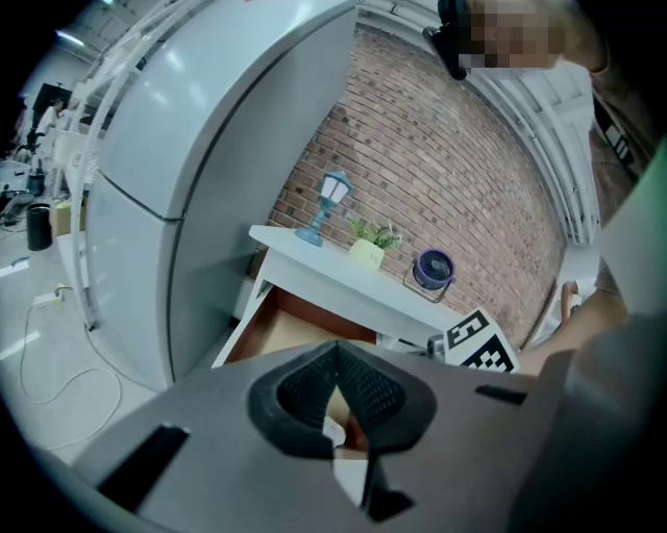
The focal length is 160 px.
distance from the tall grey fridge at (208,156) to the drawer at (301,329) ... 44.5 centimeters
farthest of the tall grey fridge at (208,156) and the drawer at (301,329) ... the drawer
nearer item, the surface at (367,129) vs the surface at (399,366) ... the surface at (399,366)
